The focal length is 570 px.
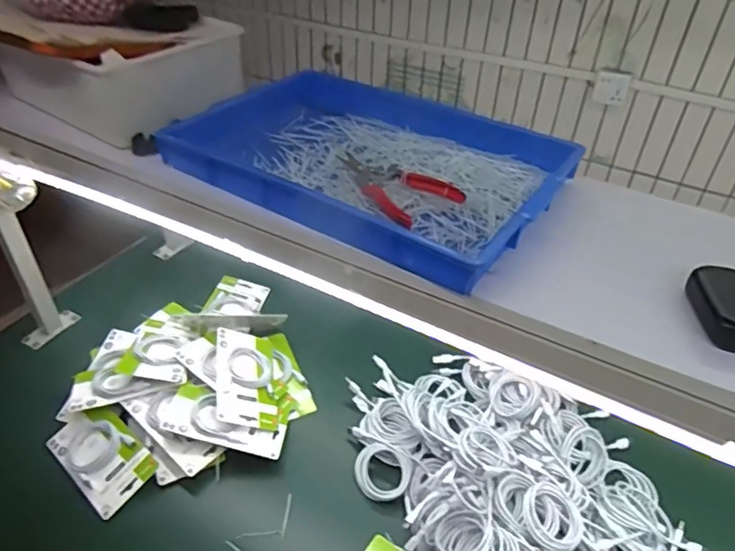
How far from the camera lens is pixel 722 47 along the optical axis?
1364 millimetres

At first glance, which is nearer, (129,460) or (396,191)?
(396,191)

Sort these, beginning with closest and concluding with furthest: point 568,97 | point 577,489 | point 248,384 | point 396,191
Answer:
1. point 396,191
2. point 577,489
3. point 248,384
4. point 568,97

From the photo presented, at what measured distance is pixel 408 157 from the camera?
0.69 m

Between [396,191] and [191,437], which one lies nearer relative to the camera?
[396,191]

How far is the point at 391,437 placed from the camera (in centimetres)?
88.2

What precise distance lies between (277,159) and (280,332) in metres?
0.46

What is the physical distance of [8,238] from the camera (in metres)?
0.89

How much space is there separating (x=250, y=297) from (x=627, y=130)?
1.13m

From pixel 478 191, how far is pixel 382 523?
48.2 cm

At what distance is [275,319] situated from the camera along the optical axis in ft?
3.36

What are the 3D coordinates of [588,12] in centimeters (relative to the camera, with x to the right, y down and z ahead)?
(56.1, -66.9, 146.0)

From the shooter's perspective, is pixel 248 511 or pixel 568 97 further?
pixel 568 97

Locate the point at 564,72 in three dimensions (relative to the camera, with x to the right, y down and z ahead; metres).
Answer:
(0.538, -0.558, 1.572)

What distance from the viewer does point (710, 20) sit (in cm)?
134.4

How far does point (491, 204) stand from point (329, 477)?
476mm

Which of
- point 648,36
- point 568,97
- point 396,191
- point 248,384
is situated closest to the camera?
point 396,191

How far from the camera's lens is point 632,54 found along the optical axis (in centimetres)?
146.5

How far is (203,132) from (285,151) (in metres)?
0.10

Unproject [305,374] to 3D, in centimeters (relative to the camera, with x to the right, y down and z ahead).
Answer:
(-11.0, 17.5, 99.8)

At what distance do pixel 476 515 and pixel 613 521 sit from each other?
189 mm

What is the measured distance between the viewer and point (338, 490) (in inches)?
32.46

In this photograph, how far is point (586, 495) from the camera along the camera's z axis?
2.582ft
